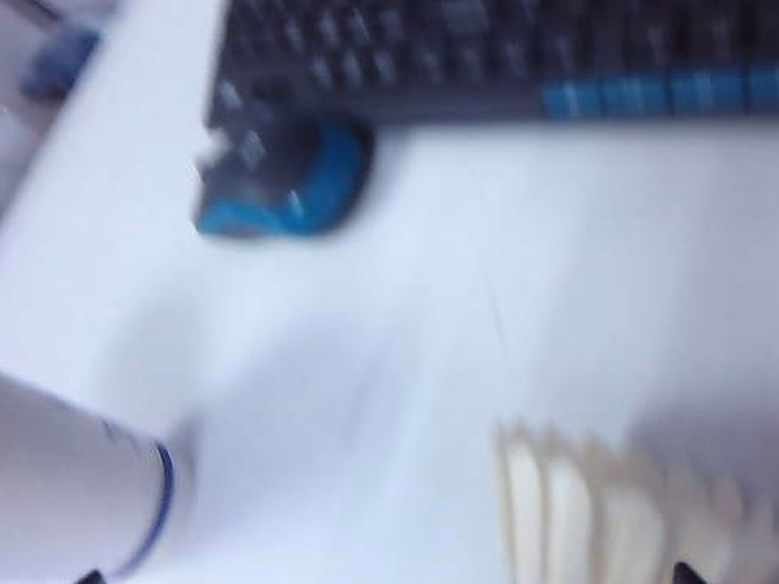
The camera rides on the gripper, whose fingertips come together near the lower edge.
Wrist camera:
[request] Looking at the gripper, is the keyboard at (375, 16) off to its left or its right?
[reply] left
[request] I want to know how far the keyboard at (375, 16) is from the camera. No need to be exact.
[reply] 31 centimetres
